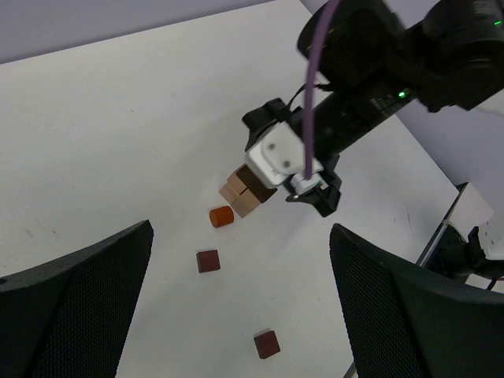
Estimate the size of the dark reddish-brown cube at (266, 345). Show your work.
Real span ≈ 3.2 cm
Endpoints: (263, 333), (270, 355)
Apparent span = √((270 − 263)² + (355 − 333)²) = 23 px
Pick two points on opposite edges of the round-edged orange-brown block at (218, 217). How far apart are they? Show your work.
Real span ≈ 3.7 cm
Endpoints: (210, 220), (232, 213)
Apparent span = √((232 − 210)² + (220 − 213)²) = 23 px
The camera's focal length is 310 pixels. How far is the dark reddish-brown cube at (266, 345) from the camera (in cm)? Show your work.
Distance = focal length × real span / apparent span = 310 × 3.2 / 23 = 43.1 cm
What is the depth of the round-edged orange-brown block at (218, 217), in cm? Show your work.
Distance = focal length × real span / apparent span = 310 × 3.7 / 23 = 49.9 cm
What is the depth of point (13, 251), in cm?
37.4
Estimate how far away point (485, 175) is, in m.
0.80
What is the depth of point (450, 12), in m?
0.24
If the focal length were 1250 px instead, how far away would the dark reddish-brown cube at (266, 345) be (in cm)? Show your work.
Distance = focal length × real span / apparent span = 1250 × 3.2 / 23 = 173.9 cm
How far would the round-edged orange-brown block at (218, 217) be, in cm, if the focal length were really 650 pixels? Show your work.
Distance = focal length × real span / apparent span = 650 × 3.7 / 23 = 104.6 cm
